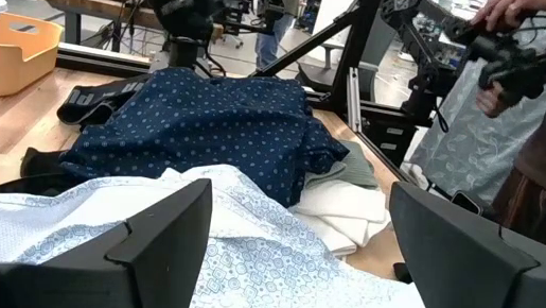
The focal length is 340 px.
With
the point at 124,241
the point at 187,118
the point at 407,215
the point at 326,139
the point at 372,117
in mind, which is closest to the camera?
the point at 124,241

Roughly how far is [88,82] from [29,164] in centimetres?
29.9

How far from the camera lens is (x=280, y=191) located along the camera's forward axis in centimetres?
36.6

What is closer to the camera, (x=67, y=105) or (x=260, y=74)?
(x=67, y=105)

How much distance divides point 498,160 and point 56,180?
8.589 ft

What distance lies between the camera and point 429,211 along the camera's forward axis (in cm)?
8.4

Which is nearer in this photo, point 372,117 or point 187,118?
point 187,118

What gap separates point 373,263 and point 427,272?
0.288 m

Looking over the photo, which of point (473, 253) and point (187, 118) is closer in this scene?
point (473, 253)

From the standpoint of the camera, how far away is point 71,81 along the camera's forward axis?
57.1 cm

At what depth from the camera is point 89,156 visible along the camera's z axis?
31.3 cm

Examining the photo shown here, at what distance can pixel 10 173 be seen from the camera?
0.339 m

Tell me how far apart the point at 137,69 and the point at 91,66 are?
8.3 centimetres

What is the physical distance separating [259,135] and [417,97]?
688 millimetres

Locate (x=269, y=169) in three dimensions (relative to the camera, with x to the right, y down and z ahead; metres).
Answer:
(-0.003, 0.016, 0.365)

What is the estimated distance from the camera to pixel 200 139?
1.153ft

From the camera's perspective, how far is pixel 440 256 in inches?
3.20

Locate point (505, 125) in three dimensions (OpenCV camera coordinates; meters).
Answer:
(1.546, -0.187, 2.252)

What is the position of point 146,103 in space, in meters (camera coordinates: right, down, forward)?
(-0.137, -0.055, 0.370)

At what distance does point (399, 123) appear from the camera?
0.936m

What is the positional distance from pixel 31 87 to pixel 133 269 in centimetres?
58.3

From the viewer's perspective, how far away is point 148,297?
6.3 centimetres

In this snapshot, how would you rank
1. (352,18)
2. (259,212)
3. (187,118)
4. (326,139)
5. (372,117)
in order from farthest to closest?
1. (372,117)
2. (352,18)
3. (326,139)
4. (187,118)
5. (259,212)
